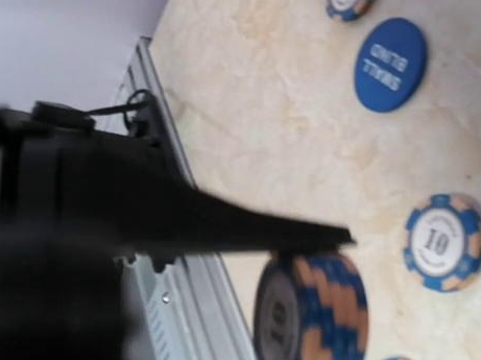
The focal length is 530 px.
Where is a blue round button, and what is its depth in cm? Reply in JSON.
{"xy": [390, 66], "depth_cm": 25.8}
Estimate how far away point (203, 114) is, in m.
0.44
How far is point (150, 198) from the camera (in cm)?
11.6
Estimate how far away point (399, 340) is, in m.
0.23
